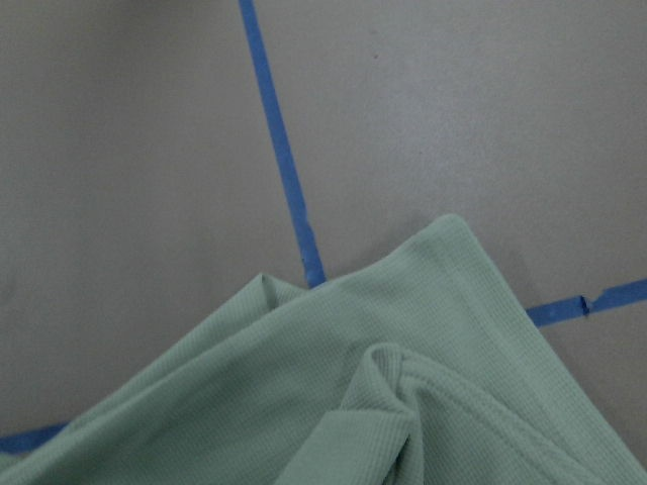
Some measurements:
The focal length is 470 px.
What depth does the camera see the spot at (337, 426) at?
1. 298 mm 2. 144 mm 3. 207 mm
3.
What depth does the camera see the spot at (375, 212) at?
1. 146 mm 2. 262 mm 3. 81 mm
2.
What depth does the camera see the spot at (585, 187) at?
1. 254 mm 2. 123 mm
1.
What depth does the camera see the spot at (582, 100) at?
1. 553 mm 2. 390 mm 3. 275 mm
3.
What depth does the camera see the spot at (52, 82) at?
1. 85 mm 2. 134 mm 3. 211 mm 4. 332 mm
4.
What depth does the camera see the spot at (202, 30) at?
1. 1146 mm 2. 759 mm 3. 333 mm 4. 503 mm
3.
